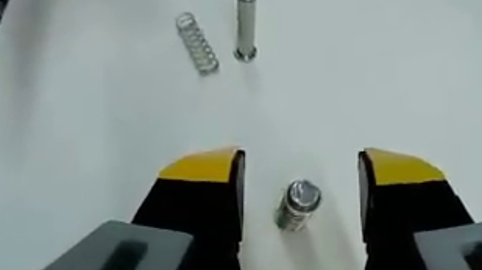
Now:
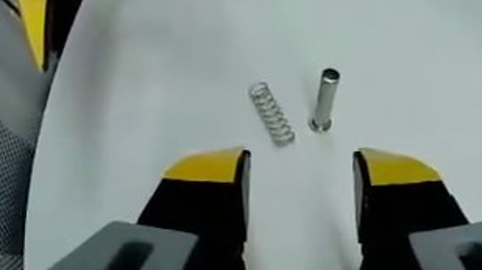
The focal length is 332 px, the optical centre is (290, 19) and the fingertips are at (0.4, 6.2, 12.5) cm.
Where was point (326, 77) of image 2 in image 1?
out of view
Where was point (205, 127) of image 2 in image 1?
[137, 67]
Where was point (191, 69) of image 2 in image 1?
[124, 8]
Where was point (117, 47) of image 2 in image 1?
out of view
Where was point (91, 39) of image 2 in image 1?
out of view
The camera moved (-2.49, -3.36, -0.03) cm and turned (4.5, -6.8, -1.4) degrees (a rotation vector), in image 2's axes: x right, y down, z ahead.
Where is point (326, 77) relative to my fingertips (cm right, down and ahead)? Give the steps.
Match in image 1: out of view, so can't triangulate
Estimated depth ≈ 20.0 cm
Right of the camera = (x − centre x) × depth / focal length = (326 − 290) × 20.0 / 332 = 2.2 cm
Down from the camera = (y − centre y) × depth / focal length = (77 − 19) × 20.0 / 332 = 3.5 cm
From the fingertips = (right, down, depth) − fingertips = (2.2, 3.5, 20.0) − (0.4, 6.2, 12.5) = (1.8, -2.7, 7.5) cm
Between the fingers? no
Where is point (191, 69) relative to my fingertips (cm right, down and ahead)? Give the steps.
Match in image 1: (124, 8)
Lens distortion: too large to triangulate
Estimated depth ≈ 27.5 cm
Right of the camera ≈ -8.6 cm
Down from the camera ≈ 4.3 cm
From the fingertips = (right, down, depth) − fingertips = (-8.6, 4.3, 27.5) − (0.4, 6.2, 12.5) = (-9.0, -1.9, 15.0) cm
Between the fingers? no
